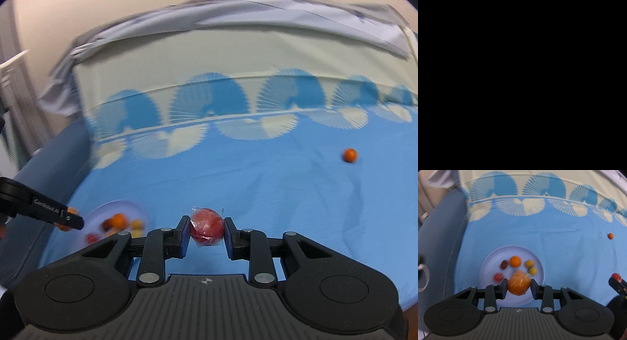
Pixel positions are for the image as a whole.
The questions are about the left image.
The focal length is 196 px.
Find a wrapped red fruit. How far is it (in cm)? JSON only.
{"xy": [207, 226], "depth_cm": 12.9}
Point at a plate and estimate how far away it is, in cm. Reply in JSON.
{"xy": [123, 206], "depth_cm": 41.5}
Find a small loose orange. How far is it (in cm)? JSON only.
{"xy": [349, 155], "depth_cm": 37.4}
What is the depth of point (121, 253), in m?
0.072
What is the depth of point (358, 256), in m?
0.215
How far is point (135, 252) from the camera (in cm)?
8.6
